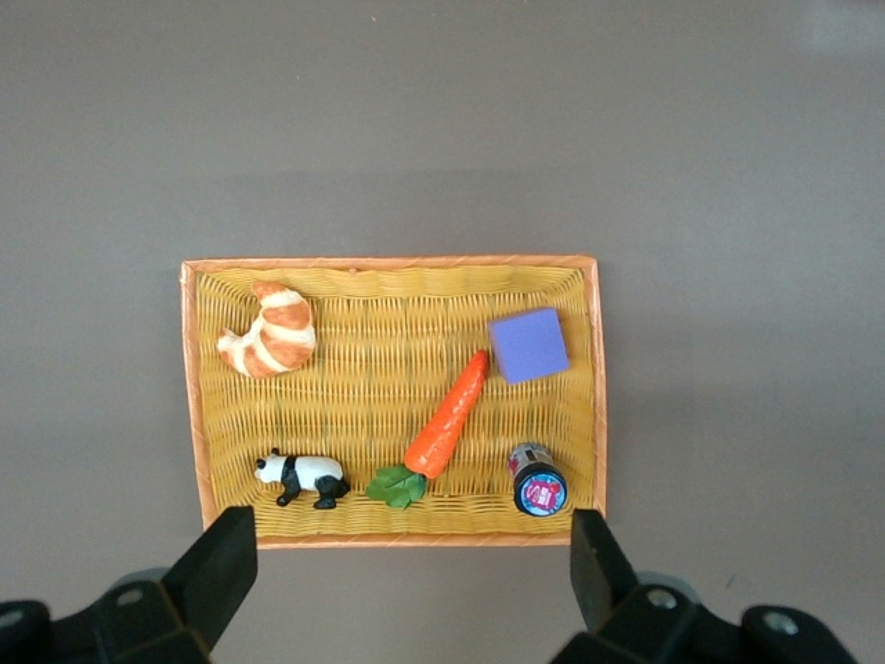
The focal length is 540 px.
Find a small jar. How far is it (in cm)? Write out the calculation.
Position in the image: (539, 483)
Endpoints: (514, 483), (562, 475)
Span in the image = √((562 - 514)² + (483 - 475)²) = 49 px
Actual span ≈ 4.5 cm
Distance = focal length × actual span / span in the image = 540 × 4.5 / 49 = 49.6 cm
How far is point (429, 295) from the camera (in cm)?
56.0
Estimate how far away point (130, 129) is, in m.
0.549
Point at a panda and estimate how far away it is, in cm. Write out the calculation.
Position in the image: (302, 473)
Endpoints: (254, 472), (349, 489)
Span in the image = √((349 - 254)² + (489 - 472)²) = 97 px
Actual span ≈ 9.9 cm
Distance = focal length × actual span / span in the image = 540 × 9.9 / 97 = 55.1 cm
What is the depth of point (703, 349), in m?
0.578
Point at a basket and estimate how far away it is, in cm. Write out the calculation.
Position in the image: (401, 324)
Endpoints: (189, 403), (604, 399)
Span in the image = √((604 - 189)² + (403 - 399)²) = 415 px
Actual span ≈ 39.4 cm
Distance = focal length × actual span / span in the image = 540 × 39.4 / 415 = 51.3 cm
